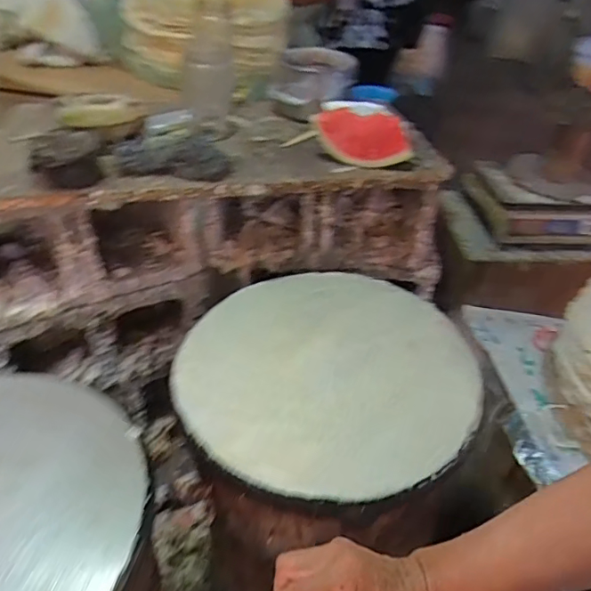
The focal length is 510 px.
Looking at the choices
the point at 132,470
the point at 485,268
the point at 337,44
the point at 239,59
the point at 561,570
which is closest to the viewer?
the point at 561,570

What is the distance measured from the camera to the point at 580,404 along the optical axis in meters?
0.79

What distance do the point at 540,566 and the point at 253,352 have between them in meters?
0.39

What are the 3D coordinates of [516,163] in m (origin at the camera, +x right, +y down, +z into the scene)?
(0.588, -0.351, 1.368)

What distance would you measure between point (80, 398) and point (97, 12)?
0.94 meters

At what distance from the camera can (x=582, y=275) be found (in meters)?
1.35

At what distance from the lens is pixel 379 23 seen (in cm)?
167.8

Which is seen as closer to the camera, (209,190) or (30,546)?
(30,546)

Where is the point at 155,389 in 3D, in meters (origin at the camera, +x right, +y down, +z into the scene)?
(-0.278, 0.186, 1.020)

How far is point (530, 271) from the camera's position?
134.8 centimetres

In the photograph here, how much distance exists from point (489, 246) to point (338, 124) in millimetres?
728

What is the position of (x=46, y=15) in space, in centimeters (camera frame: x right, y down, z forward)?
(-53.1, -59.7, 109.9)

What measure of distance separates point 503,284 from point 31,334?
1.13m

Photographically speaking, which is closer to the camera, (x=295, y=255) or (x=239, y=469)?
(x=239, y=469)

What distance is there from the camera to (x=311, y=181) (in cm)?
75.9

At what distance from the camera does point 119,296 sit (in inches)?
33.76

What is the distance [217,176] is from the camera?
732 millimetres

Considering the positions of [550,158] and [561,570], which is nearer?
[561,570]

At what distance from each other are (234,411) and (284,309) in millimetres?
176

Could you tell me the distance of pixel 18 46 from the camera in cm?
109.2

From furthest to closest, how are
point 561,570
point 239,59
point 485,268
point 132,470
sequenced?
point 485,268 > point 239,59 > point 132,470 > point 561,570

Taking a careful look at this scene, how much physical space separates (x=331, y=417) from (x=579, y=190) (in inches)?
43.72

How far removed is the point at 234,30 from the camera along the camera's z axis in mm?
1042
